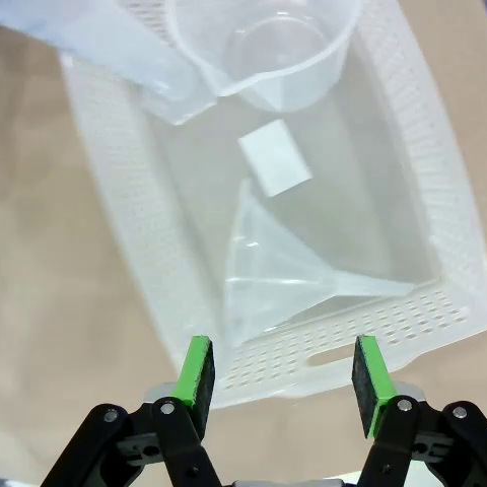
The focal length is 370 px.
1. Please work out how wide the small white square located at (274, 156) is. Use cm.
3.8 centimetres
